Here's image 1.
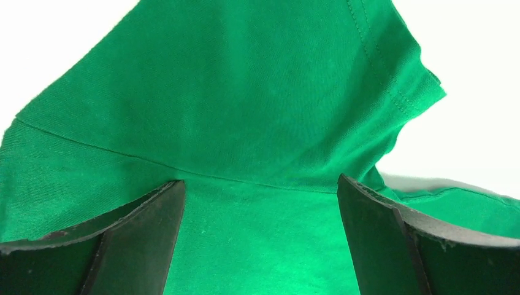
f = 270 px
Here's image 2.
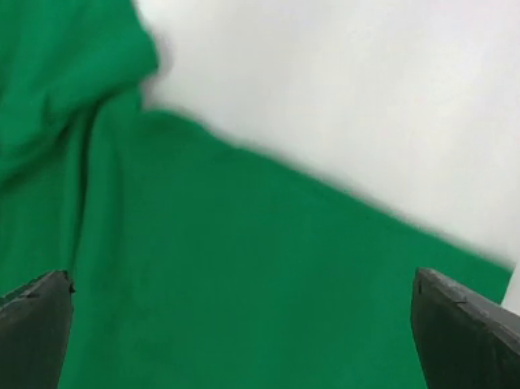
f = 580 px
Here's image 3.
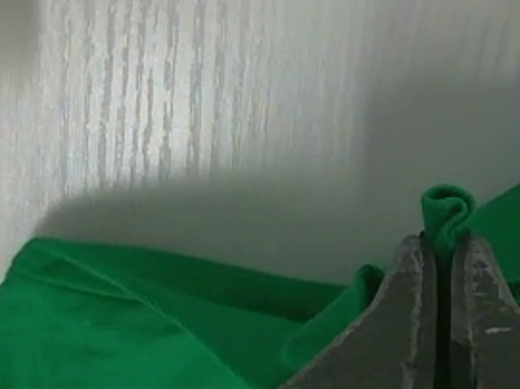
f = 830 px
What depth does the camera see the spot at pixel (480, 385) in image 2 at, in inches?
About 4.1 in.
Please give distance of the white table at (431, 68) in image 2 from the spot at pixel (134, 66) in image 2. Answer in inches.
6.7 in or so.
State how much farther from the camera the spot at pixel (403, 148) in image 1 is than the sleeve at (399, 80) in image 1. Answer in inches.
1.4 in.
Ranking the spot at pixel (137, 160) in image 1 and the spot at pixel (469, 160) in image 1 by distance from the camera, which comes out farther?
The spot at pixel (469, 160) in image 1 is the more distant one.
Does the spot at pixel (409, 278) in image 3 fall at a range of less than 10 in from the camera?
yes
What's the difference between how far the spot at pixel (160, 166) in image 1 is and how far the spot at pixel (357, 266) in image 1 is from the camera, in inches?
Around 0.9 in deeper.
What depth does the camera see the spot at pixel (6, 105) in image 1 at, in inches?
It's roughly 4.4 in from the lens.
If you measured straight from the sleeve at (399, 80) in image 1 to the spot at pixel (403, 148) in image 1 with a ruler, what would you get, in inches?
2.2 in
